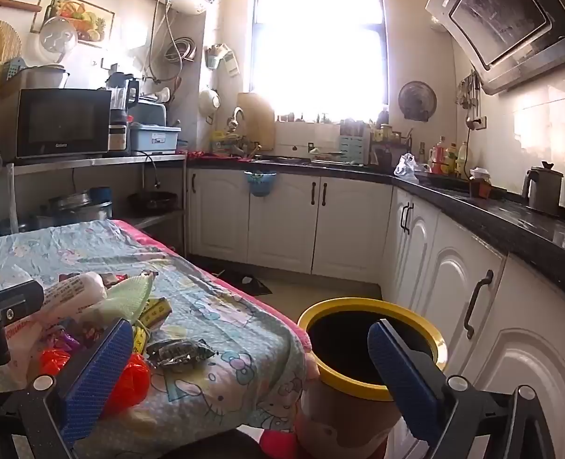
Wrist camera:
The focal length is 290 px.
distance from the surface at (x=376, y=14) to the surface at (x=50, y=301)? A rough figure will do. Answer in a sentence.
A straight line from the surface at (x=376, y=14) to the surface at (x=50, y=301) would be 2678 millimeters long.
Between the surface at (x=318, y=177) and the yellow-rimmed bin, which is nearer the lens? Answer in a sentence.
Between the yellow-rimmed bin and the surface at (x=318, y=177), the one that comes first in depth is the yellow-rimmed bin.
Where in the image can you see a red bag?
(x=135, y=380)
